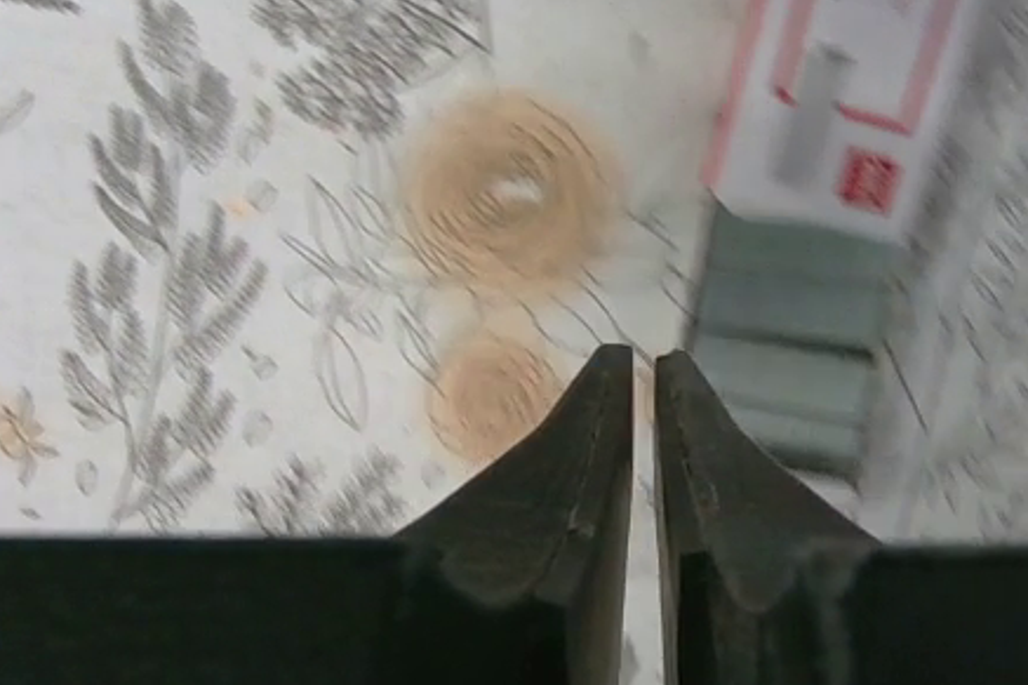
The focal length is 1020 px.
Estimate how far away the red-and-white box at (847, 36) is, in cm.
18.7
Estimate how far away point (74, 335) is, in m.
0.200
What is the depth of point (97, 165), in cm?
19.4
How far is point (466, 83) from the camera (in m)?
0.193
